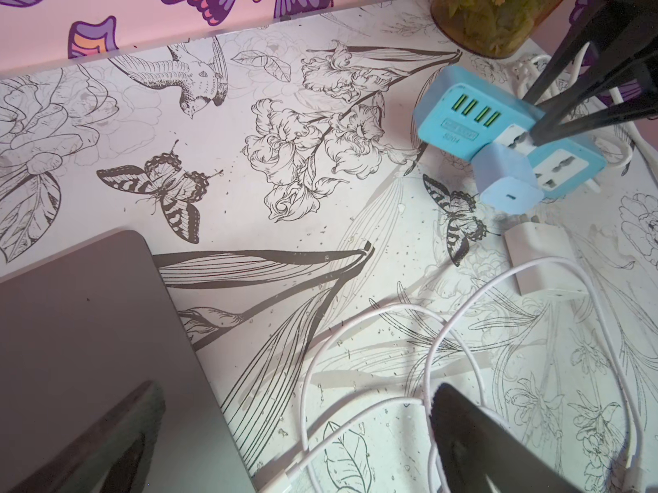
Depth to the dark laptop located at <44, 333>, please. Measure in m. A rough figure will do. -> 0.14 m.
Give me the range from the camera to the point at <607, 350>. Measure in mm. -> 272 mm.
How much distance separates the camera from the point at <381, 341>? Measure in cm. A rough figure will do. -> 21 cm.
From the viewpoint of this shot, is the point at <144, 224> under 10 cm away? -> No.
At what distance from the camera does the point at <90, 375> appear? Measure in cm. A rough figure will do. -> 14 cm.
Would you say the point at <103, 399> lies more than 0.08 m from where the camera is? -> Yes.
